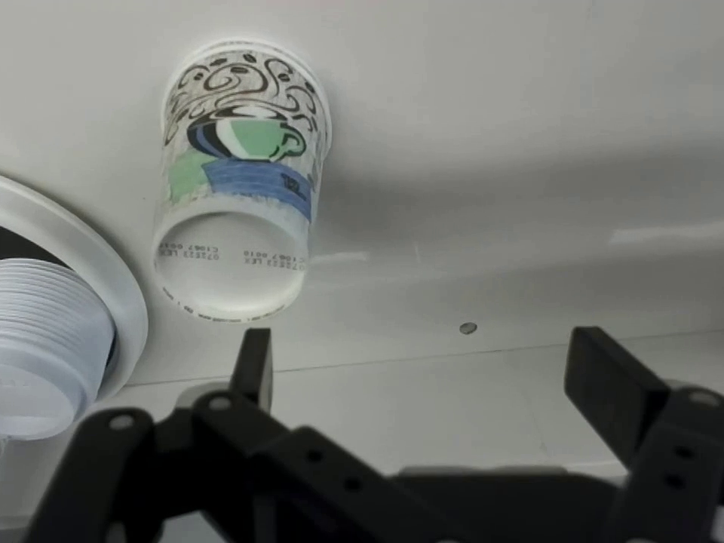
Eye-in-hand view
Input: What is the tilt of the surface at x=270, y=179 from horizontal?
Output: Approx. 84°.
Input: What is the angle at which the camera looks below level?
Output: Approx. 46°.
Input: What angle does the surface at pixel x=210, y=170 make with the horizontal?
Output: Approx. 85°.
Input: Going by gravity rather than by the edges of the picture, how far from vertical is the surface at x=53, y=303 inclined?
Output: Approx. 2°.
